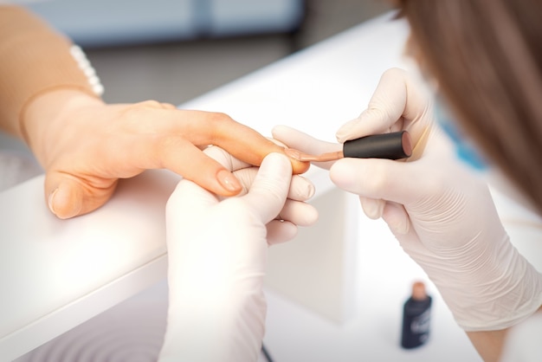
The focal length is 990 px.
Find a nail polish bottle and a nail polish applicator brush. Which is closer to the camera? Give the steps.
Nail polish bottle: pixel (416, 318), depth ≈ 76.2 cm
Nail polish applicator brush: pixel (364, 148), depth ≈ 61.2 cm
Depths: 61.2 < 76.2
Closer: nail polish applicator brush
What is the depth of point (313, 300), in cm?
82.9
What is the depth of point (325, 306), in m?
0.822
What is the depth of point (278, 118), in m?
0.714
